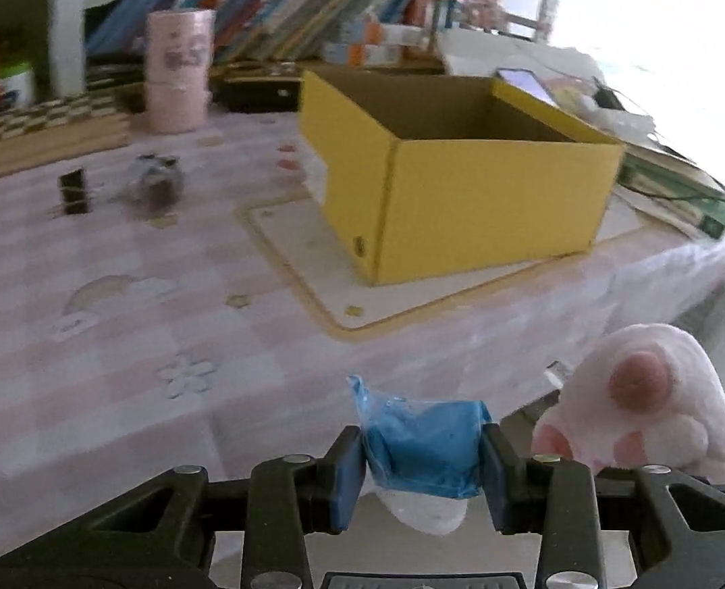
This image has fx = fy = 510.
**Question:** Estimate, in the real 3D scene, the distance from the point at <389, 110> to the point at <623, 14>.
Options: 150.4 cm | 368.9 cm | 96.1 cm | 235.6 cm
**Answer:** 150.4 cm

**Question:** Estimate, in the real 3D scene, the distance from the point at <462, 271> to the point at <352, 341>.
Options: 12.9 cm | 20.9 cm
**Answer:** 12.9 cm

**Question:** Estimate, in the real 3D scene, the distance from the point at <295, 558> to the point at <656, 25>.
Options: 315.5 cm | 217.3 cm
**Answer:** 217.3 cm

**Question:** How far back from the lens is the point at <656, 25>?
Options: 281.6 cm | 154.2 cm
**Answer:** 154.2 cm

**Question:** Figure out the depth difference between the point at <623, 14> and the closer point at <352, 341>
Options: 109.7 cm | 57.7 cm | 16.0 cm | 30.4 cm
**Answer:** 109.7 cm

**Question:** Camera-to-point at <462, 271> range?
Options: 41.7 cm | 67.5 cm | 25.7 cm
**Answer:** 41.7 cm

